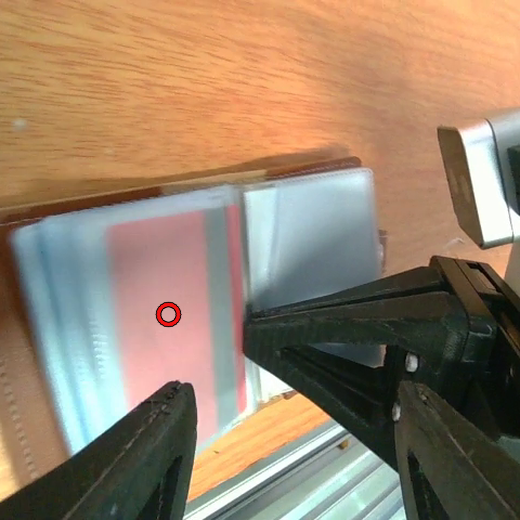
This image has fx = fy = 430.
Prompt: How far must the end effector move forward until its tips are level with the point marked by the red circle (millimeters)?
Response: 42mm

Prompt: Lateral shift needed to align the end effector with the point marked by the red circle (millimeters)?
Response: 41mm left

